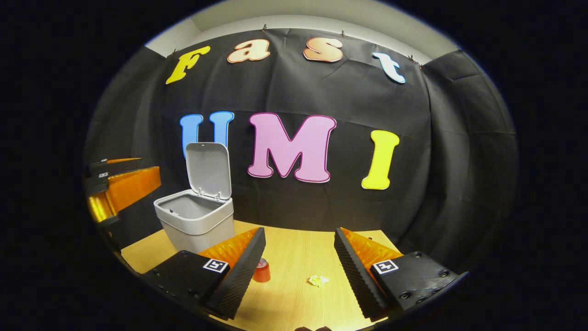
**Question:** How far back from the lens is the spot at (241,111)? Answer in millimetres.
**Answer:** 587

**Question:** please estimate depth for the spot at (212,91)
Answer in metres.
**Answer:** 0.555

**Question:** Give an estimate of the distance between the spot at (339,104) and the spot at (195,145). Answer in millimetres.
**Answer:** 594

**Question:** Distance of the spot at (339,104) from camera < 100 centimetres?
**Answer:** yes

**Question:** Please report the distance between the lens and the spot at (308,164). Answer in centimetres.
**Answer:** 62.2

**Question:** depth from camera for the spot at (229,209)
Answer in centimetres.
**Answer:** 39.7

